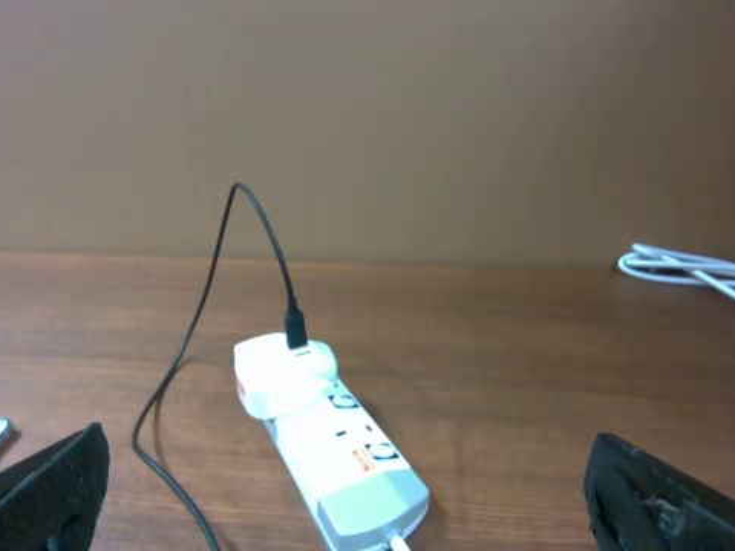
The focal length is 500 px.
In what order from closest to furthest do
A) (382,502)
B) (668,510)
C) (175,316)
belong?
(668,510) → (382,502) → (175,316)

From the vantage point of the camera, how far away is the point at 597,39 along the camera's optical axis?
0.522 meters

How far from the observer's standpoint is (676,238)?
62.0cm

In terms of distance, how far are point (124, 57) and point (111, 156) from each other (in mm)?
119

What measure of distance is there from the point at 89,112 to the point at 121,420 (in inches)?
15.38

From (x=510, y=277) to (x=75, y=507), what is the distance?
57.1 cm

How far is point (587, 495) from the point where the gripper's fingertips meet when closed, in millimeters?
47

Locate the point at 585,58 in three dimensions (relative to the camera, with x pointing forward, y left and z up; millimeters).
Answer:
(532, -231, 230)

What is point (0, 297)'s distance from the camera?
0.532 metres

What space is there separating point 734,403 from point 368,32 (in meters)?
0.478

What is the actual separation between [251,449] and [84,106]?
1.521ft

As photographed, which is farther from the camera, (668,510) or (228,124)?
(228,124)

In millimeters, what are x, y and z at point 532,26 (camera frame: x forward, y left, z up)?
(518, -170, 258)

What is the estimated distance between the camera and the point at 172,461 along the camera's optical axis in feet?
1.083

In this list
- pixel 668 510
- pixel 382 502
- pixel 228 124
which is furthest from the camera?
pixel 228 124

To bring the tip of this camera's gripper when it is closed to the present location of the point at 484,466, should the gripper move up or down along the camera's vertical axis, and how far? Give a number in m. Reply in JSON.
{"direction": "down", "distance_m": 0.094}

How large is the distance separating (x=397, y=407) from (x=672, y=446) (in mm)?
198

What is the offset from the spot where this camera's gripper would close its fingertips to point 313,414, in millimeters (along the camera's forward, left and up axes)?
(244, 33, -60)

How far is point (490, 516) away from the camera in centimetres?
30.2

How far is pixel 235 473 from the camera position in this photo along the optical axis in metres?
0.324

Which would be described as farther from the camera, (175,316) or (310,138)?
(310,138)

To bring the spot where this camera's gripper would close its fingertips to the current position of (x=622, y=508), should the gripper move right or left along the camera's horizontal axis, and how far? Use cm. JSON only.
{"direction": "right", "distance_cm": 4.7}

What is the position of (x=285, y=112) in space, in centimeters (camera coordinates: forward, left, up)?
(56.5, 9.4, 18.7)

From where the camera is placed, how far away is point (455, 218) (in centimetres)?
61.7

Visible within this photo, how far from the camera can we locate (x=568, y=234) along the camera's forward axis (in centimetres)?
62.4

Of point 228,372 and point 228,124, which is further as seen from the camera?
point 228,124

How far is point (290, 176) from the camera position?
59.9 centimetres
